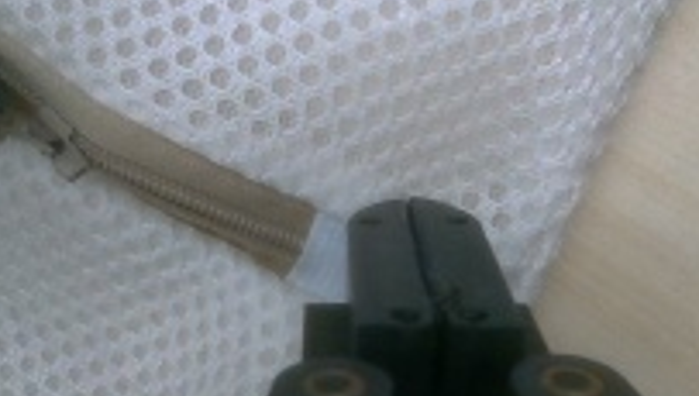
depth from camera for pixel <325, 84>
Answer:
Around 108 mm
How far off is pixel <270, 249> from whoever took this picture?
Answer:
Around 109 mm
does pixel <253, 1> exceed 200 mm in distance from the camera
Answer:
No
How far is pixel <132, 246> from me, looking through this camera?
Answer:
Around 114 mm
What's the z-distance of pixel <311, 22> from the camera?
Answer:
Around 109 mm
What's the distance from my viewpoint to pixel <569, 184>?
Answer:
Around 103 mm
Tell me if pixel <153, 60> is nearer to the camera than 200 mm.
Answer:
Yes
